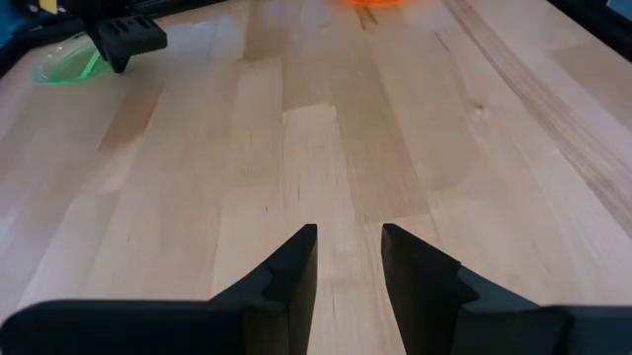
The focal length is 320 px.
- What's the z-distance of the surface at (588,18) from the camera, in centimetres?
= 29.2
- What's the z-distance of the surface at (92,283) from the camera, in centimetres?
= 21.8
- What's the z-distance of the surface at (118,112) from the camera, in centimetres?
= 35.2
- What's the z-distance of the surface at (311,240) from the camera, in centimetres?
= 9.0
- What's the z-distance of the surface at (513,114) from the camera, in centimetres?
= 24.1
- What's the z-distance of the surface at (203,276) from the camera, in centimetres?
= 20.6
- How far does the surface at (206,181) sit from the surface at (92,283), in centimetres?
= 10.4
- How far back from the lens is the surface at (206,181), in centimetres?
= 25.9
